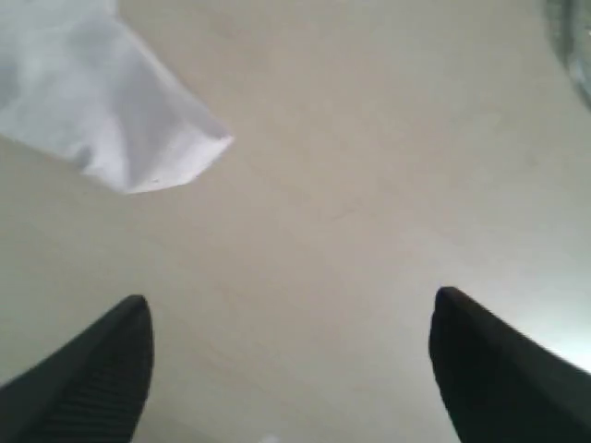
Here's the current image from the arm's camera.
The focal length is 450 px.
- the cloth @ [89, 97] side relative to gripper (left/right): left
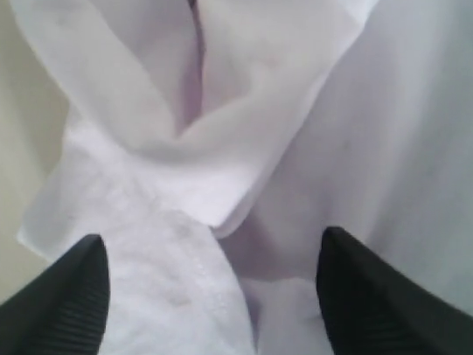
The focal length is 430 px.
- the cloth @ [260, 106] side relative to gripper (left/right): right
